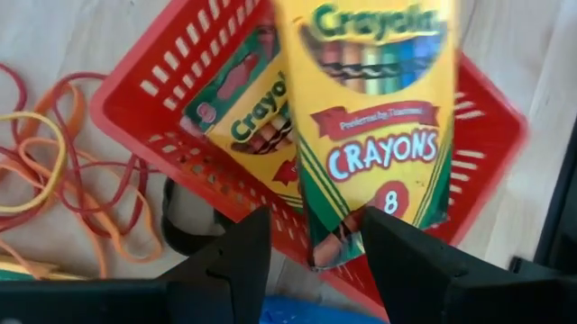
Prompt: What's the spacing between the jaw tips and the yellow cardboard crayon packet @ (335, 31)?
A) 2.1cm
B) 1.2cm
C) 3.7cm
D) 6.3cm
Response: D)

